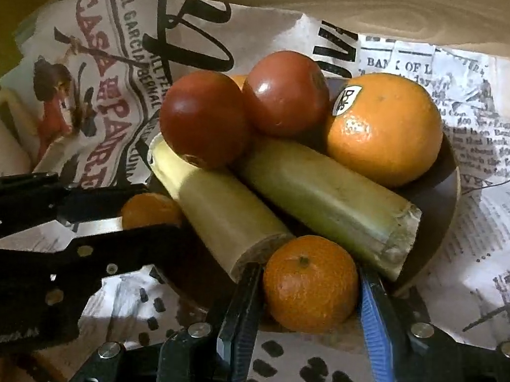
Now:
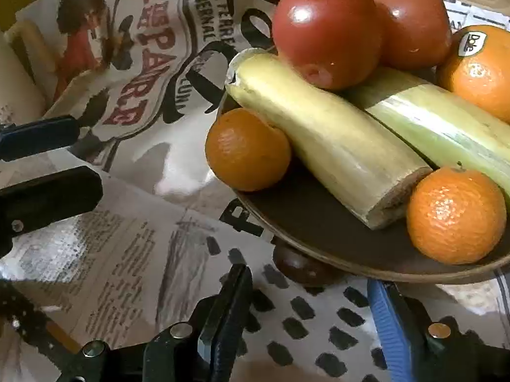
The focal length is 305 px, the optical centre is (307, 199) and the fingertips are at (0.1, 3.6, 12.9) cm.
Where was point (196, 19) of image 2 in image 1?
[142, 90]
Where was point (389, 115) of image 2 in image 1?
[262, 184]
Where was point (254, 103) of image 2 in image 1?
[164, 182]
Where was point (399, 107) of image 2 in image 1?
[269, 176]
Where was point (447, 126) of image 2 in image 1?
[304, 192]
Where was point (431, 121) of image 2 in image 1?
[292, 188]
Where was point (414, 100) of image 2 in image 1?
[280, 169]
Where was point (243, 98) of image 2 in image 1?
[159, 177]
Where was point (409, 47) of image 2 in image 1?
[274, 122]
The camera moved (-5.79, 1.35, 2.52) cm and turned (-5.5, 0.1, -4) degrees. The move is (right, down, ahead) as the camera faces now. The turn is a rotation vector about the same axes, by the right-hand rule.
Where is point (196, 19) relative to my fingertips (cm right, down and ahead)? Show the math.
Match in image 1: (142, 90)
Lens distortion: too large to triangulate
Depth ≈ 21.8 cm
Right of the camera ≈ -9.6 cm
Down from the camera ≈ -15.6 cm
From the fingertips = (right, down, depth) − fingertips = (-9.6, -15.6, 21.8) − (0.1, 3.6, 12.9) = (-9.7, -19.2, 8.9) cm
Would closing now pinch that exact spot? no
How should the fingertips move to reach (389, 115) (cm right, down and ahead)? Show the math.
Match in image 1: (262, 184)
Lens distortion: small
Without the rotation = (262, 184) rotated by (5.5, -0.1, 4) degrees = (263, 151)
Disparity in x = 263 − 389 = -126 px
Pixels from centre = 263 − 307 = -44 px
Depth = (focal length × move right − pixels from centre × move ahead) / disparity = (305 × (-5.79) − (-44) × 2.52) / (-126) = (-1765.95 − (-110.88)) / (-126) = -1655.07 / (-126) = 13.1 cm
Right of the camera ≈ 3.7 cm
Down from the camera ≈ -3.8 cm
From the fingertips = (right, down, depth) − fingertips = (3.7, -3.8, 13.1) − (0.1, 3.6, 12.9) = (3.6, -7.4, 0.2) cm
Would closing now pinch that exact spot? no
